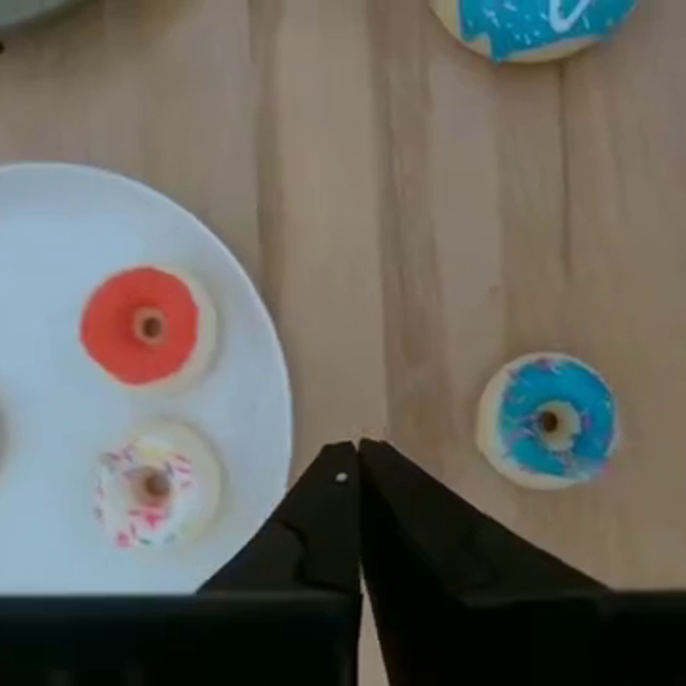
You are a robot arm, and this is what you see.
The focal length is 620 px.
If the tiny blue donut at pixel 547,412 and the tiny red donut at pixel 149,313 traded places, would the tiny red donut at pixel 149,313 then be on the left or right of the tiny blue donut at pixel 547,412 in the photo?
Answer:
Right
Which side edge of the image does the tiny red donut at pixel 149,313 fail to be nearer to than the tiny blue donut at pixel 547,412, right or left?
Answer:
Right
